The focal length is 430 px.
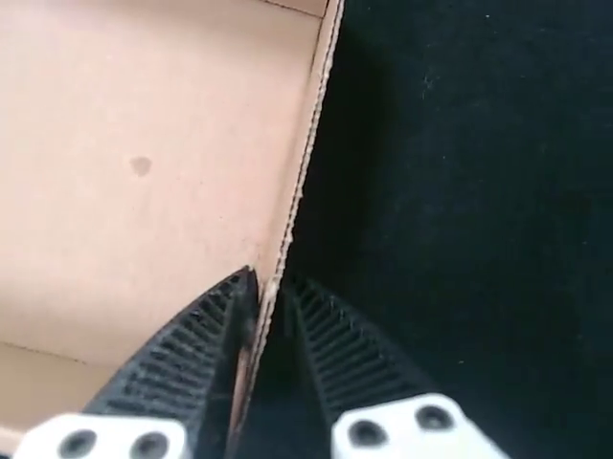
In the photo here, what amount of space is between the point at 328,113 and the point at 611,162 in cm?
10.5

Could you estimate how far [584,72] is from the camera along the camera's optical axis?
0.532ft

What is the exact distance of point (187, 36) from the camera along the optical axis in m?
0.154

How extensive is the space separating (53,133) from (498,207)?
15.6 centimetres

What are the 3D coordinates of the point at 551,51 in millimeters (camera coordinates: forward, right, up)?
(163, 93, 65)

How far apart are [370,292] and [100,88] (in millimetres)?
116

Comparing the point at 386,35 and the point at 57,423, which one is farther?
the point at 386,35

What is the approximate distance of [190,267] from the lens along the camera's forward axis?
0.147 metres

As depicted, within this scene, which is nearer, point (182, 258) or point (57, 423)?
point (57, 423)

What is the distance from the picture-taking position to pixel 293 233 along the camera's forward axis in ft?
0.501

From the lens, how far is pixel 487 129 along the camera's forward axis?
159 mm

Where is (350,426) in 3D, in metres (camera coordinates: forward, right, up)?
(0.077, 0.009, -0.035)

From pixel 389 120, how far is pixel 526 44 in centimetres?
6.0

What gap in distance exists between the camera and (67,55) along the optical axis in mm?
151

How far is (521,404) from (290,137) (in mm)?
122

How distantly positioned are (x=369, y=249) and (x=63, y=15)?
138 millimetres

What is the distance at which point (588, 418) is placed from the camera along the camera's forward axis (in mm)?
150

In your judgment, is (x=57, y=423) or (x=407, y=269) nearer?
(x=57, y=423)

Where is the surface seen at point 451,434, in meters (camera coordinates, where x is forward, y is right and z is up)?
(0.075, 0.026, -0.036)

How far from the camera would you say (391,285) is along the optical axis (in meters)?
0.152

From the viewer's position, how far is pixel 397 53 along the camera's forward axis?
0.161 metres
